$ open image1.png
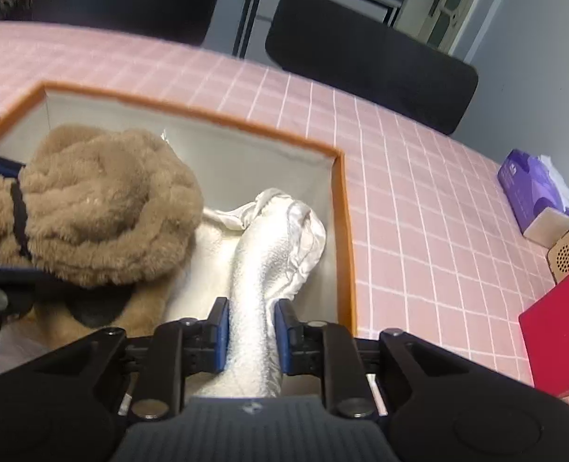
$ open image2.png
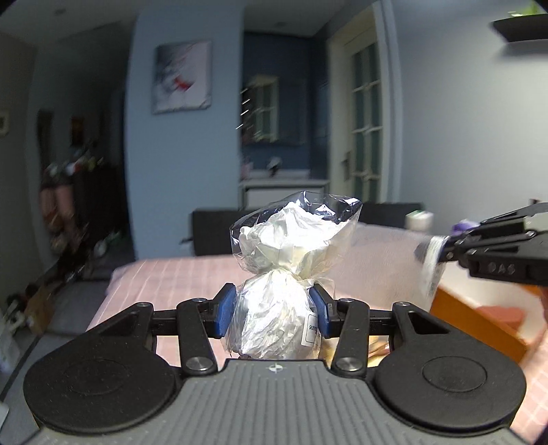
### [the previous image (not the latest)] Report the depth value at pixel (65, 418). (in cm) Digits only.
4.5

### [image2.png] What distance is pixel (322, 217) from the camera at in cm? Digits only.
15.8

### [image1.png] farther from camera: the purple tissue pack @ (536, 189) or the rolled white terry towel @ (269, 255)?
purple tissue pack

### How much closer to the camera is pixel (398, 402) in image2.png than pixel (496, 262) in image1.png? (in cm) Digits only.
36.6

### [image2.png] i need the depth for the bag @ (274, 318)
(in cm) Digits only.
11.4

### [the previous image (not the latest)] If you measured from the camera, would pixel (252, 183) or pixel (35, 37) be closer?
pixel (252, 183)

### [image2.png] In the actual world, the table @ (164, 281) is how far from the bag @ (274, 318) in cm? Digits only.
59.7

